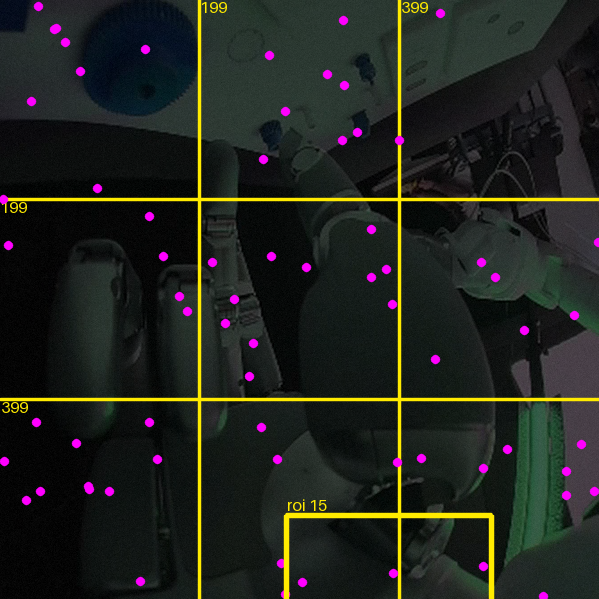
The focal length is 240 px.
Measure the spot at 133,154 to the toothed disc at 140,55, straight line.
12.6 centimetres
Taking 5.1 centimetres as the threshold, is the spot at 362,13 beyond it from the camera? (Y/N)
Y
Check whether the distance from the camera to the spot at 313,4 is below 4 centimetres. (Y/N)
N
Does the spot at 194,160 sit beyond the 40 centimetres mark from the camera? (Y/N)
N
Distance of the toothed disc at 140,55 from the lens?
6.5 centimetres
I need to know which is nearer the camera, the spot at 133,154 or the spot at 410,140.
the spot at 133,154
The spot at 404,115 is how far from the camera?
29.9 centimetres
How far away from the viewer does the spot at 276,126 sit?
20.2 centimetres
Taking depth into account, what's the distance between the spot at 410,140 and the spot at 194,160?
44.0 centimetres
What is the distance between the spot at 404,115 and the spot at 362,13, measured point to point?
24.1 centimetres
